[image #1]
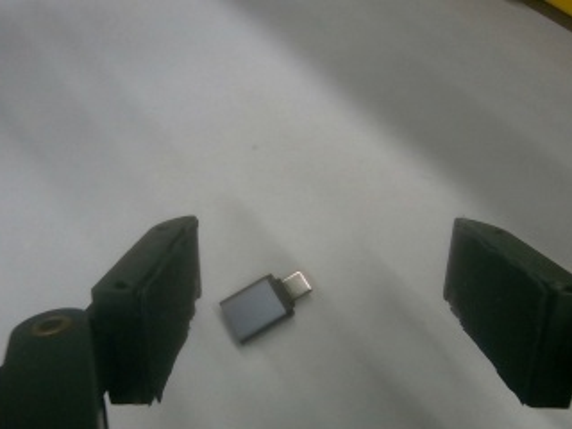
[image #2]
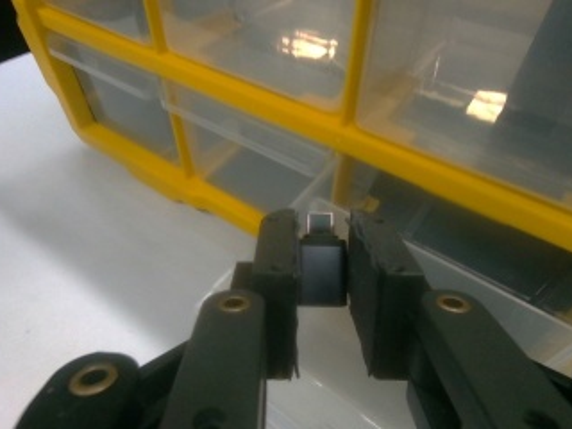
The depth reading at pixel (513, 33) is 12.4 centimeters.
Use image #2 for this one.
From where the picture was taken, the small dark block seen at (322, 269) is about 8.8 centimeters away.
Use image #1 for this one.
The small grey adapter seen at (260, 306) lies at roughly 11.6 centimeters from the camera.
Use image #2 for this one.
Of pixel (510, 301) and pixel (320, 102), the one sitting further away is pixel (320, 102).
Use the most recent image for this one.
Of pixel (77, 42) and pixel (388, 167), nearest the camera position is pixel (388, 167).
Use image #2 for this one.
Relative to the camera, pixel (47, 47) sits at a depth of 28.2 centimeters.
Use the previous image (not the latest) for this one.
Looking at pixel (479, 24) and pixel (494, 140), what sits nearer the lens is pixel (494, 140).
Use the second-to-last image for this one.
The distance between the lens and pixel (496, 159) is 14.3 centimeters.
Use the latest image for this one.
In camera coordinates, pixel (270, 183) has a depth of 24.8 centimeters.
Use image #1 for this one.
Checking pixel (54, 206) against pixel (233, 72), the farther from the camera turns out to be pixel (233, 72).
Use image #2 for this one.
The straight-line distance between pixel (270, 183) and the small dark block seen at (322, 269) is 16.4 centimeters.
